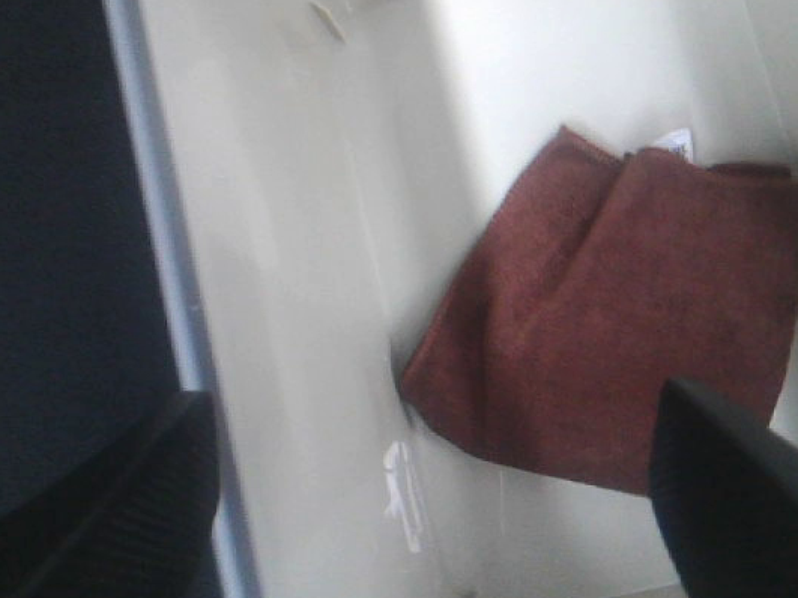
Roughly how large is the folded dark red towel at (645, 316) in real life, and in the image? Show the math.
Real size ≈ 15.3 cm
Edge pixels: (454, 276), (790, 347)
Apparent size = √((790 − 454)² + (347 − 276)²) = 343 px
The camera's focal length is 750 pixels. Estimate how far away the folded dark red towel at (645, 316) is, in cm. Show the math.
Depth = focal length × real size / apparent size = 750 × 15.3 / 343 = 33.5 cm
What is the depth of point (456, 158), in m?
0.39
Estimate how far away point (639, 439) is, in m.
0.34
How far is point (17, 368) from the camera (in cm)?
41.0
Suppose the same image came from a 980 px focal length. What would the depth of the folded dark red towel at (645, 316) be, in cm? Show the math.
Depth = focal length × real size / apparent size = 980 × 15.3 / 343 = 43.7 cm
